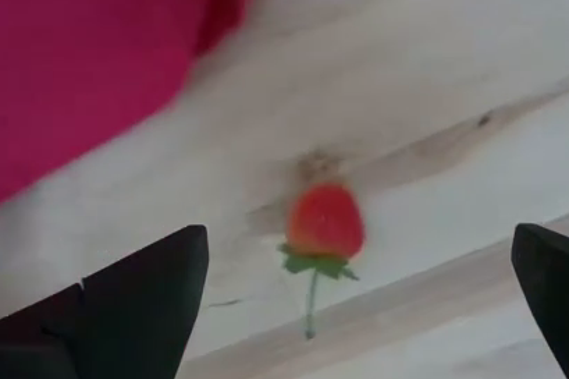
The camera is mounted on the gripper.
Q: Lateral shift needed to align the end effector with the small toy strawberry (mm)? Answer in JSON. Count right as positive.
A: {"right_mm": -10}
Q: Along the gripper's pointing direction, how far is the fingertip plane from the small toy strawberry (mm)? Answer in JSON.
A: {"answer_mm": 30}
